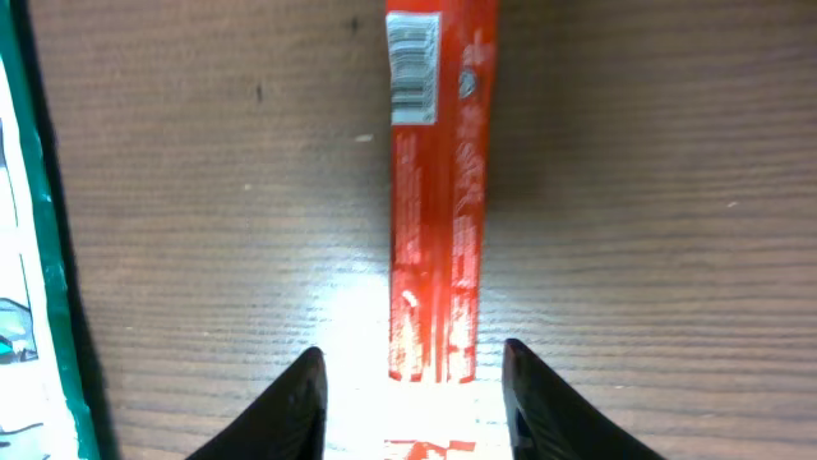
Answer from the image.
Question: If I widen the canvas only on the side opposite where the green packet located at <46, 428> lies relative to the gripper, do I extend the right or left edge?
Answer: right

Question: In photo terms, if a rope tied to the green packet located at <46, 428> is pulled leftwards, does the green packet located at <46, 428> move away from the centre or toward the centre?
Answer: away from the centre

